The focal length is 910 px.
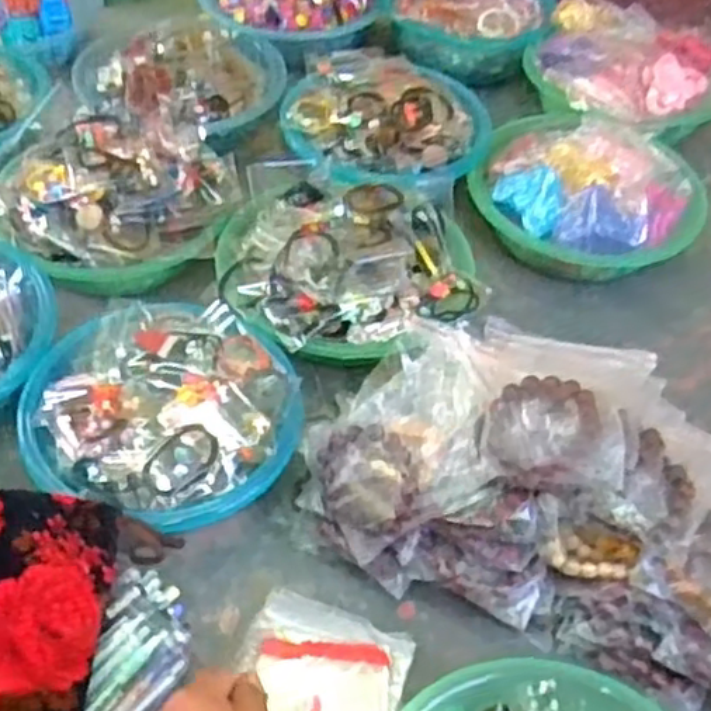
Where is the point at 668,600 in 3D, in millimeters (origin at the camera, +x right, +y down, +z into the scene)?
(223, 176, 653)

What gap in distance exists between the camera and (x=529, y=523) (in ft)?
2.187

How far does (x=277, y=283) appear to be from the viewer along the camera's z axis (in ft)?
2.704

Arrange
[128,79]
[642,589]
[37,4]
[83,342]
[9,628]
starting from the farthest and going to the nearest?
[37,4]
[128,79]
[83,342]
[642,589]
[9,628]

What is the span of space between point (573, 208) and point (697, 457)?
0.306 m

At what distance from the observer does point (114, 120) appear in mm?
928

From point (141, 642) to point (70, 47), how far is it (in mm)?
831

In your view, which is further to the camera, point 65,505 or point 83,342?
point 83,342

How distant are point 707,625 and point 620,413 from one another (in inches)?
6.53

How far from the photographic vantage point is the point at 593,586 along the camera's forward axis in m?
0.675

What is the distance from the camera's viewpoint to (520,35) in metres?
1.196

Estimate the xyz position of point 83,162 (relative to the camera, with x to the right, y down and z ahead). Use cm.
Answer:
(-26.0, -18.4, 87.5)

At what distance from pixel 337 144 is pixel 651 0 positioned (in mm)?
616

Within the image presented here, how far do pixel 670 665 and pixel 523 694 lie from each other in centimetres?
12.0

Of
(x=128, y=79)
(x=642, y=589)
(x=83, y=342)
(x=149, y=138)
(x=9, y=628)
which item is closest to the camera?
(x=9, y=628)

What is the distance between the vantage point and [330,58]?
1.106 metres

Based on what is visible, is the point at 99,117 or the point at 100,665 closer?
the point at 100,665

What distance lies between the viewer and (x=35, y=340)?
2.557ft

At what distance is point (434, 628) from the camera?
703 millimetres

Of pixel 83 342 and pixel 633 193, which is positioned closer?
pixel 83 342

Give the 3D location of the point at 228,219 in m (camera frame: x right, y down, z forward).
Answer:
(-0.124, -0.131, 0.893)

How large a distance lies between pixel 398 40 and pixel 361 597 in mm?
774

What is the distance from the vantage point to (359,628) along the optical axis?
0.690 m
